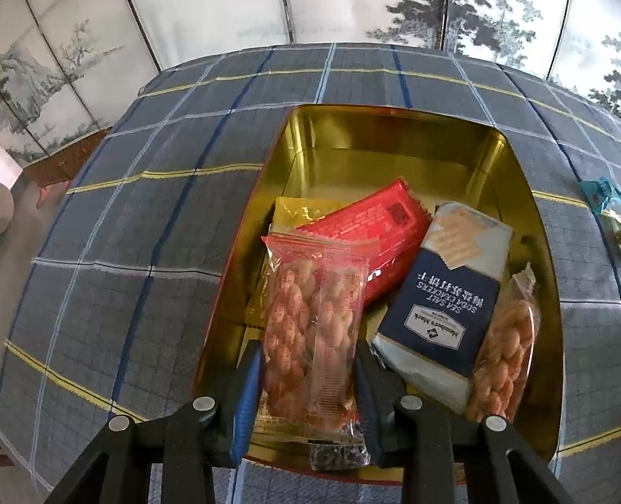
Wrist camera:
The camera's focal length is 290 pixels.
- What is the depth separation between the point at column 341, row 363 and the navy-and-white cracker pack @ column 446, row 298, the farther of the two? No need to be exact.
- 3 centimetres
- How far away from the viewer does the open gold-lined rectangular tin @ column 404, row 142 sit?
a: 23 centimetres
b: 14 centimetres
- a
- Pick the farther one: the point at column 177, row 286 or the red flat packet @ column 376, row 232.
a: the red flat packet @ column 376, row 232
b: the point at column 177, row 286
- b
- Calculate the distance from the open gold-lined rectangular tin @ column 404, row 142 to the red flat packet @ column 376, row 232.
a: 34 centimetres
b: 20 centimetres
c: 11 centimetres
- c
